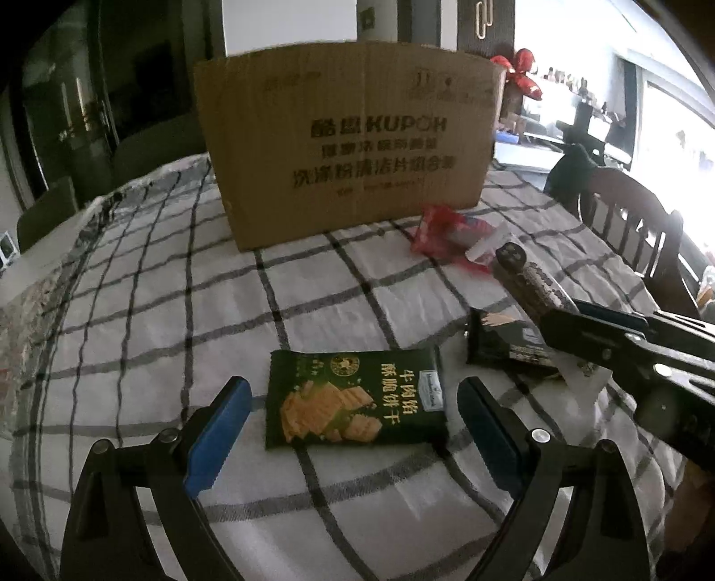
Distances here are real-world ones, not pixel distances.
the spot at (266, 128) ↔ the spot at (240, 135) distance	0.016 m
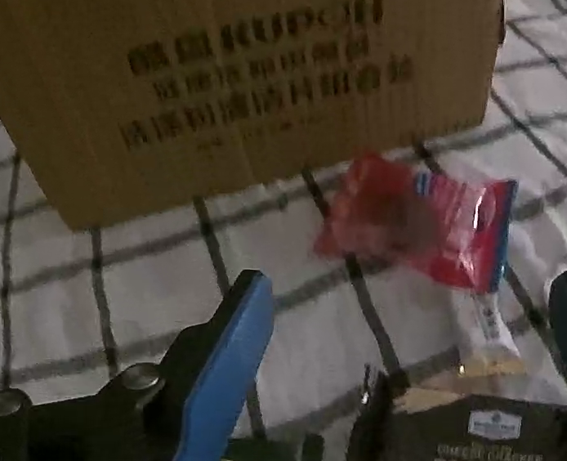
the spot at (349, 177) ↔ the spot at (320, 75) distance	0.050 m
